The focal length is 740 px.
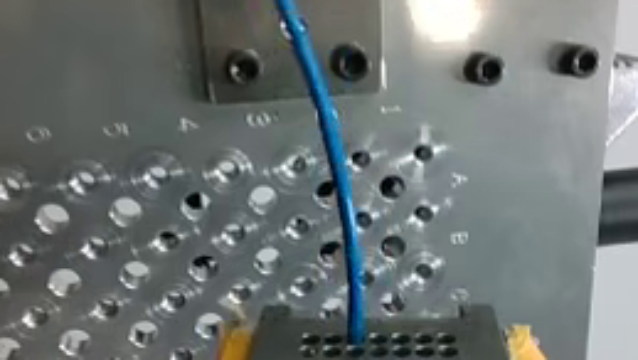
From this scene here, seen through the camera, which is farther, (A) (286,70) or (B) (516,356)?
(A) (286,70)

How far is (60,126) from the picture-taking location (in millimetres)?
213

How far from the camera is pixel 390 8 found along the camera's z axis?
0.715 feet

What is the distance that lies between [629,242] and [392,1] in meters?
0.14

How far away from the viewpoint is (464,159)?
0.23 meters

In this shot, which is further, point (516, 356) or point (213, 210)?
point (213, 210)

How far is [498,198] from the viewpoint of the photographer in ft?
0.78

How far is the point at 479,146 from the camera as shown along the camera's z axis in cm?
23.3

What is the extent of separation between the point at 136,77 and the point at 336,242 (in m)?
0.08

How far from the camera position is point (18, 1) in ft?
0.67

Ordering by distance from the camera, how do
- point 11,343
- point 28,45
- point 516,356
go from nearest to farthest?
point 516,356
point 28,45
point 11,343

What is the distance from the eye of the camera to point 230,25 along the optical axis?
0.690ft

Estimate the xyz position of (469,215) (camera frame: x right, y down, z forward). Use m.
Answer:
(0.049, 0.012, 0.239)

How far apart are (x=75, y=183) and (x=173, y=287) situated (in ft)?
0.14

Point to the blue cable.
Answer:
(333, 141)

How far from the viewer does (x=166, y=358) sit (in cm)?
23.6

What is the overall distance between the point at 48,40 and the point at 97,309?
3.12 inches

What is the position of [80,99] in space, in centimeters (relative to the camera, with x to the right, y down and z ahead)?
(-6.5, -2.2, 21.2)
